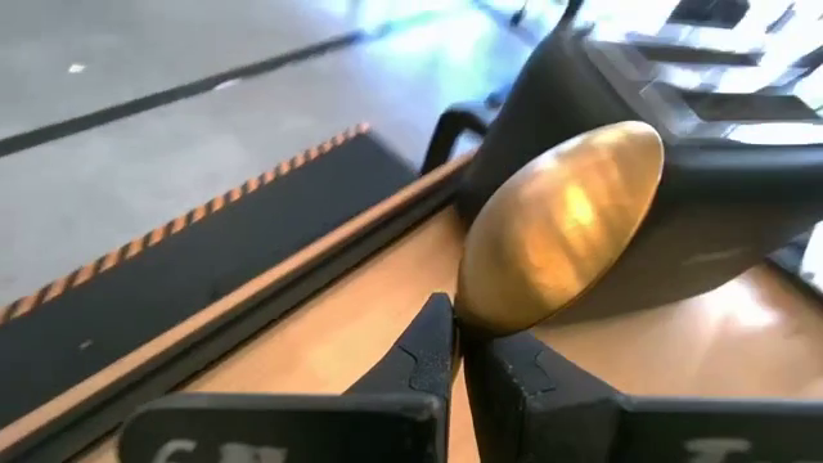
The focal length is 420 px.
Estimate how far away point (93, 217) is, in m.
1.175
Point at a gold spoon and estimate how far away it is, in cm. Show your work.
Location: (563, 234)
Edge pixels: (457, 317), (657, 137)
Size in the image = √((657 − 457)² + (317 − 137)²) = 269 px
Real size ≈ 5.0 cm
Distance from the camera = focal length × real size ÷ size in the image = 420 × 5.0 ÷ 269 = 7.8 cm
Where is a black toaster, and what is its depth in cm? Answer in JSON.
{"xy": [720, 167], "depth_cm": 19.8}
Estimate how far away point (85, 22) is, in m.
1.611
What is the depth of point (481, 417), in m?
0.081
